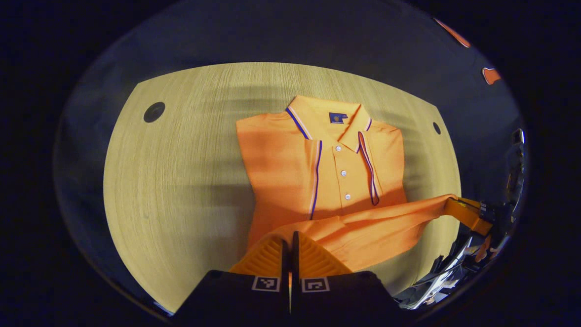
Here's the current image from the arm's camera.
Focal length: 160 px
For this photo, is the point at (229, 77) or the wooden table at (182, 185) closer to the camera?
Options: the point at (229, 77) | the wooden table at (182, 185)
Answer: the wooden table at (182, 185)
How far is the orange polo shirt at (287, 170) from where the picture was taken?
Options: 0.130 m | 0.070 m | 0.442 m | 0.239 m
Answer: 0.239 m
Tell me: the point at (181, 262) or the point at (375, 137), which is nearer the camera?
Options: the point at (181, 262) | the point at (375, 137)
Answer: the point at (181, 262)
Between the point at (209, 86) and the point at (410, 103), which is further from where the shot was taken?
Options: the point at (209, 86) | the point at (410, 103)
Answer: the point at (410, 103)
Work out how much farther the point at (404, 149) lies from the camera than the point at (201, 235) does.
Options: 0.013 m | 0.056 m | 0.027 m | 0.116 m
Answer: 0.116 m
